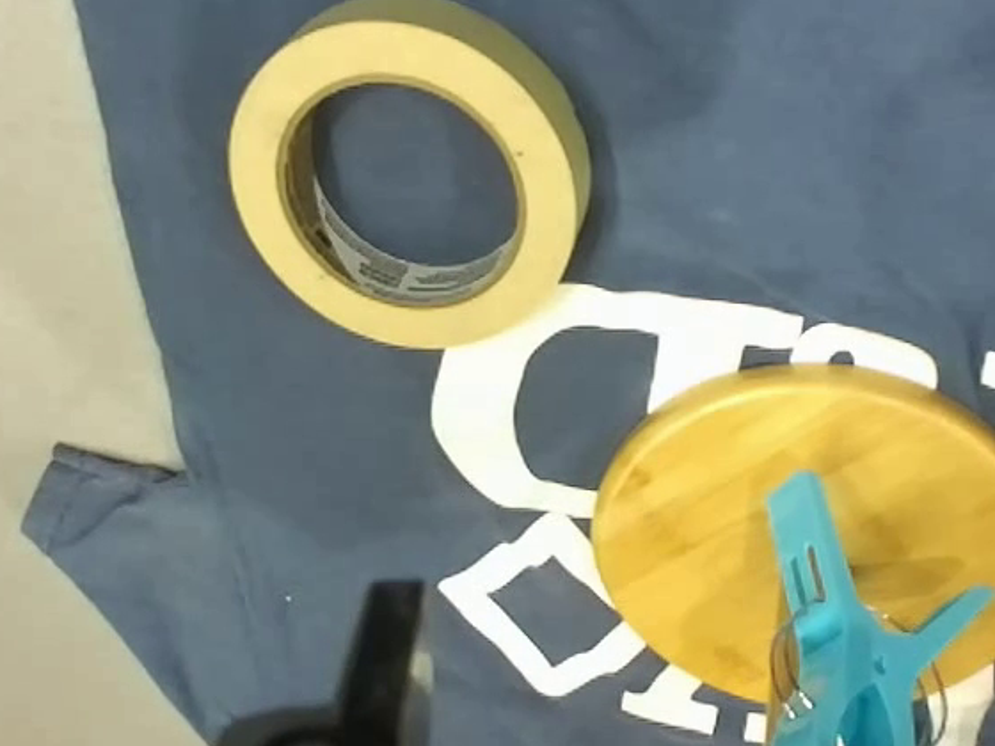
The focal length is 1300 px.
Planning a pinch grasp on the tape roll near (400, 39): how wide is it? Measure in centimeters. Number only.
11.1
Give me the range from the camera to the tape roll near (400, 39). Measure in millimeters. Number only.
369
